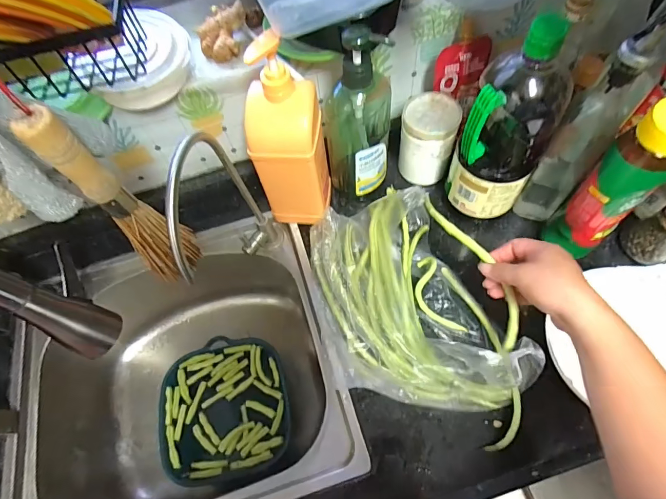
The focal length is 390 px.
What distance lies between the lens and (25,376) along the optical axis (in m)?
0.56

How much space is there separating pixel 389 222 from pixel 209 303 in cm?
43.4

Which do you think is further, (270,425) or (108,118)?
(270,425)

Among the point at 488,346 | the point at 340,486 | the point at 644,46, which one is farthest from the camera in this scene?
the point at 488,346

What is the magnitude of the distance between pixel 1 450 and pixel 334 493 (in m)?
0.45

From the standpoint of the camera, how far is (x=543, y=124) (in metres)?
0.43

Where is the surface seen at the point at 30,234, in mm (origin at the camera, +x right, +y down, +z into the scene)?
(-488, -24, 621)

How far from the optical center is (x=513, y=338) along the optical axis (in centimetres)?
44.6

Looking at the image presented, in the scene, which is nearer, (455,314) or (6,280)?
(6,280)

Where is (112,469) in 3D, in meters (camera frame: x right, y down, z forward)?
(-0.362, 0.361, 0.633)

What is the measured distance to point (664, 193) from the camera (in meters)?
0.55

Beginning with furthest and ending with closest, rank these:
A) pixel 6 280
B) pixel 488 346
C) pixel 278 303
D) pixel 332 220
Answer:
pixel 278 303 > pixel 332 220 > pixel 488 346 > pixel 6 280

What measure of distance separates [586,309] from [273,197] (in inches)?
16.22

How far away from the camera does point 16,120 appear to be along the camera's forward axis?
0.27m

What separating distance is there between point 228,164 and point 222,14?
0.21m

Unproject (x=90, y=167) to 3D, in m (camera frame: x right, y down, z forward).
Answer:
(-0.204, -0.069, 0.324)

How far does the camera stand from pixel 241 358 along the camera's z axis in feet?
2.19

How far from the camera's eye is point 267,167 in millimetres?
516

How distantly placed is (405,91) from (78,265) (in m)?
0.60

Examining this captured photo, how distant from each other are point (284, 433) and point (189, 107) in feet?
1.64

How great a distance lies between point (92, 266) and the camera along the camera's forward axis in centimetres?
63.3

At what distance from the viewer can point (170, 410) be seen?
2.088ft

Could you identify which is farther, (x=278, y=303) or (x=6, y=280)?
(x=278, y=303)
